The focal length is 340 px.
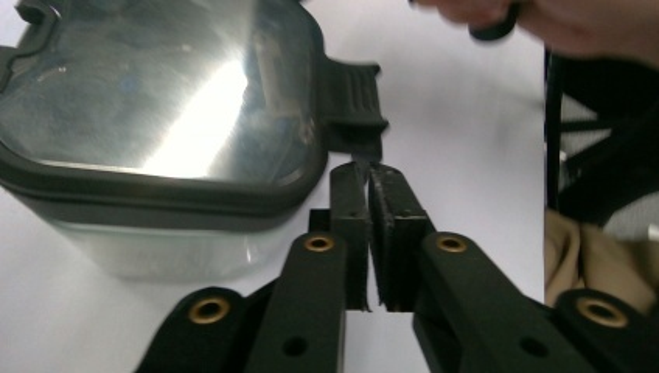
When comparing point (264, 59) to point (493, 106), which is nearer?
point (264, 59)

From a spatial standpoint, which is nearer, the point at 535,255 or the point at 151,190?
the point at 151,190

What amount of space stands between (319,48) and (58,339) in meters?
0.14

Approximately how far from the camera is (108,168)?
0.07 metres

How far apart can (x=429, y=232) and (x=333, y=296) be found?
0.104 ft

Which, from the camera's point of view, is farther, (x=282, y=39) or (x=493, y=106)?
(x=493, y=106)

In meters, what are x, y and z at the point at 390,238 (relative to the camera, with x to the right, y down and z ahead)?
(0.014, 0.012, 0.079)

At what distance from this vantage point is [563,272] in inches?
9.80

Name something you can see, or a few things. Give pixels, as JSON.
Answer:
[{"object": "dark-rimmed see-through lid", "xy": [154, 100]}]

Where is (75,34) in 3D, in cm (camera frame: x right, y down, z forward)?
(-6.2, -3.7, 8.1)

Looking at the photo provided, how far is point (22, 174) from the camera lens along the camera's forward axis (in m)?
0.06

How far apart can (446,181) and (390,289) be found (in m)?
0.14

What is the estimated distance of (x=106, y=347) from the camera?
125mm

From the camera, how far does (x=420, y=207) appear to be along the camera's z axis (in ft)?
0.27

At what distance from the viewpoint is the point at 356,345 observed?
15.1cm

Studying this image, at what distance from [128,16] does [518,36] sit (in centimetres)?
32.5

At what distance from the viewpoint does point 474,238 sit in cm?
19.8

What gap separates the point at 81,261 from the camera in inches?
5.27
